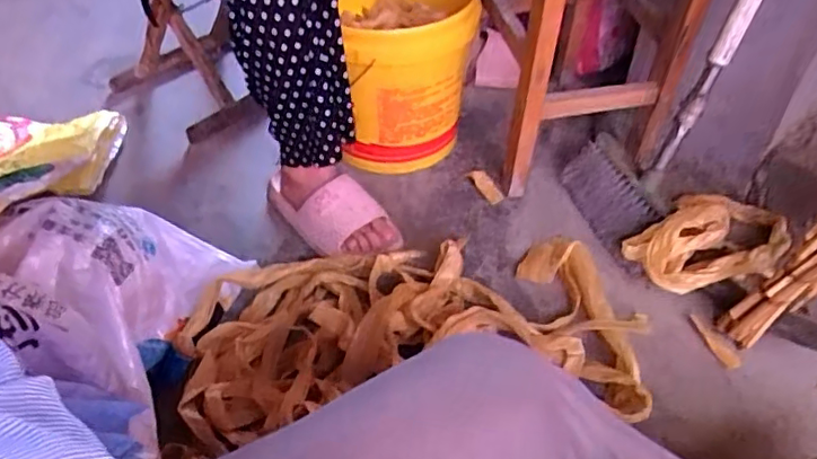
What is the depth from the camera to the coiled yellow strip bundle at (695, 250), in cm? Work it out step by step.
Edge pixels: (622, 256), (787, 224)
True size parallel to the image plane ≈ 22.5 cm
Size in pixels = √((787 - 622)² + (256 - 224)²) = 168 px
Focal length ≈ 640 px
Depth = focal length · true size / size in pixels = 640 · 22.5 / 168 = 85.7 cm
